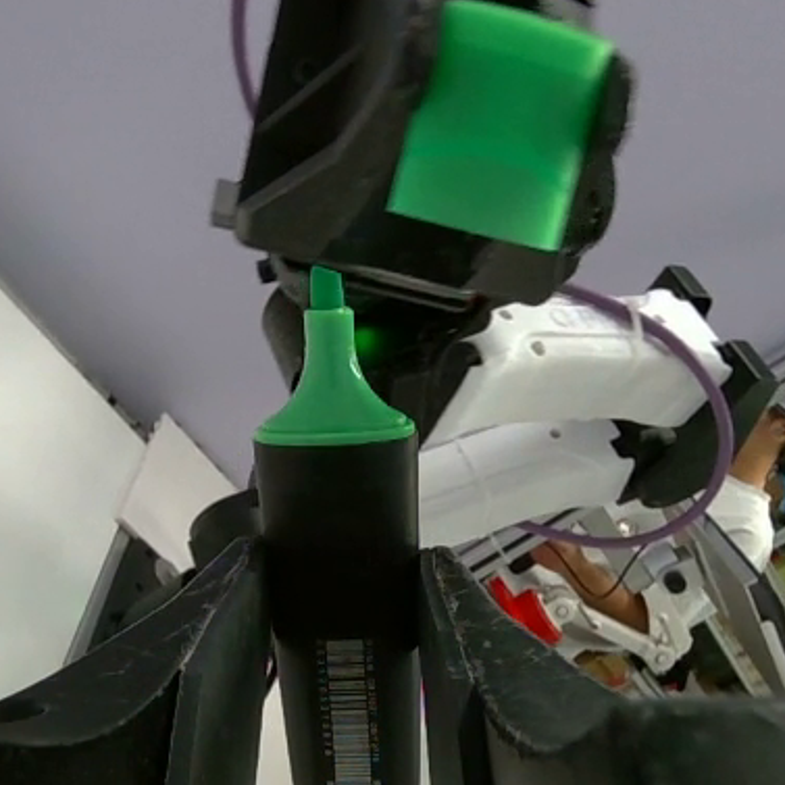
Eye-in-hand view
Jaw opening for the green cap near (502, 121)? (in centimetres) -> 2.4
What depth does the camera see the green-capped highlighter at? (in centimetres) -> 13.1
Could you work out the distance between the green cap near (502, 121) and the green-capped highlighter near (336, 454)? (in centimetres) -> 5.5
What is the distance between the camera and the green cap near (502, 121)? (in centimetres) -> 11.5
